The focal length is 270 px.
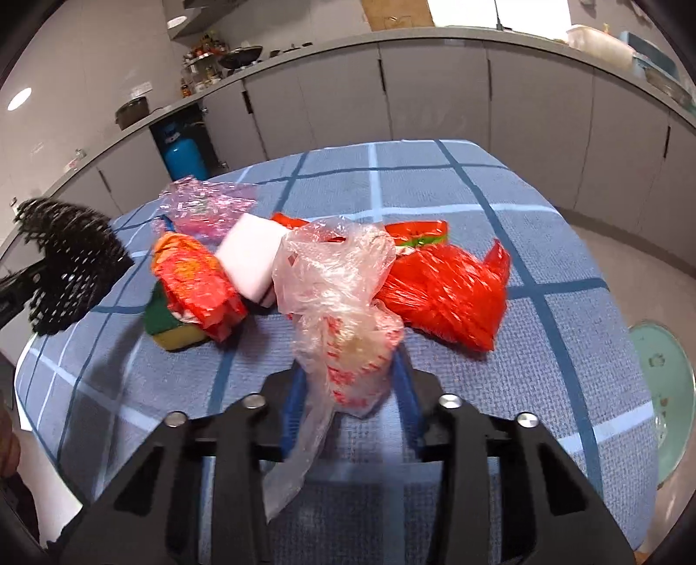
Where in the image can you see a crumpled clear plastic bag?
(335, 278)

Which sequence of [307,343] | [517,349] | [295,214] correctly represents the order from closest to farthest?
[307,343] → [517,349] → [295,214]

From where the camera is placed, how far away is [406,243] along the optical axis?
0.600 ft

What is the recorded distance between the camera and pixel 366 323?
0.363 ft

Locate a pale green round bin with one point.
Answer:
(661,399)

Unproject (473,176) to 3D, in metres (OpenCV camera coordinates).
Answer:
(0.144, -0.126, 0.270)

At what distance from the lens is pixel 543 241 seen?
0.593 ft

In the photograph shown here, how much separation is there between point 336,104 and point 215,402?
4.171 feet

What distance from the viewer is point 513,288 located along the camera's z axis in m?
0.16

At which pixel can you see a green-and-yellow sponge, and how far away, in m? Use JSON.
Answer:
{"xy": [173, 334], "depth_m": 0.159}

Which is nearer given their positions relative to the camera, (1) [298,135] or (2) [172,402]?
(2) [172,402]

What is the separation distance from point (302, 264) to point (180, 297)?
0.07 m

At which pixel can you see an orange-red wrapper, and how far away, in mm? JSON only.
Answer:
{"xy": [191, 278], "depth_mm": 125}

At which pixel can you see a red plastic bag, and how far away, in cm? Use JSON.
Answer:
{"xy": [443, 296], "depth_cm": 13.0}

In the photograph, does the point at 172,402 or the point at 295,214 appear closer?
the point at 172,402

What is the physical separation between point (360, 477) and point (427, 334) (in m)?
0.09

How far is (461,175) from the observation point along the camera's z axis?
27.4 centimetres

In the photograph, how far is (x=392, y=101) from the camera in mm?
920

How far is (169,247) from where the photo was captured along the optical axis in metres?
0.14

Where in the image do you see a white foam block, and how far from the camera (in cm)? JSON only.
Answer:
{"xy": [250, 257], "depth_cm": 17.4}

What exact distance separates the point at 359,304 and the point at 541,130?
42.98 inches

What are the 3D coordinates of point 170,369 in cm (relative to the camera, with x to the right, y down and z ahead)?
(-13.1, 6.1, 15.9)

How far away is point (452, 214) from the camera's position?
22.3 centimetres
